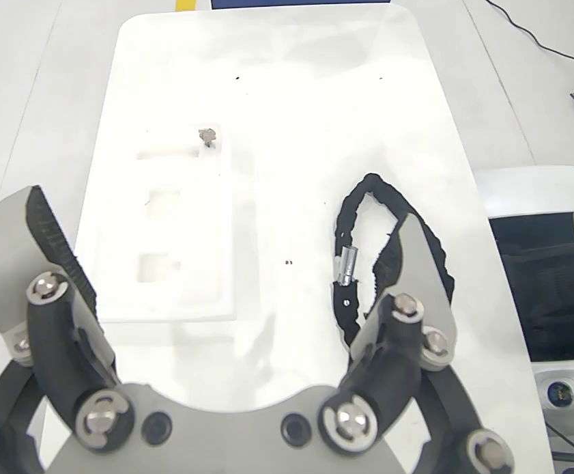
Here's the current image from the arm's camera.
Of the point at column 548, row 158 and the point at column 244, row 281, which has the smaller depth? the point at column 244, row 281
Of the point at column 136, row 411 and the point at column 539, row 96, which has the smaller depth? the point at column 136, row 411
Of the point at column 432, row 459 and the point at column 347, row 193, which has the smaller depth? the point at column 432, row 459
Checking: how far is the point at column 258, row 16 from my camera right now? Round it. about 61 centimetres
